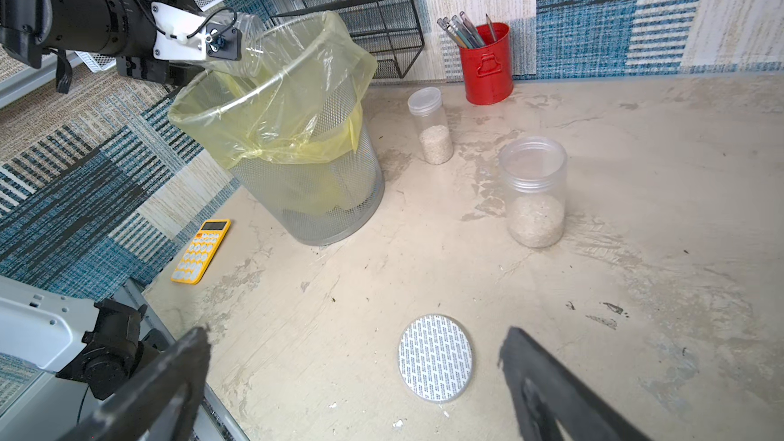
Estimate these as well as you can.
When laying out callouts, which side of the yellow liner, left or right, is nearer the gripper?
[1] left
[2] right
2
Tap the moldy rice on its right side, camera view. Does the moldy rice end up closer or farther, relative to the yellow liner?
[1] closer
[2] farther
1
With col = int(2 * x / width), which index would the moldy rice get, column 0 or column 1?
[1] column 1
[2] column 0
1
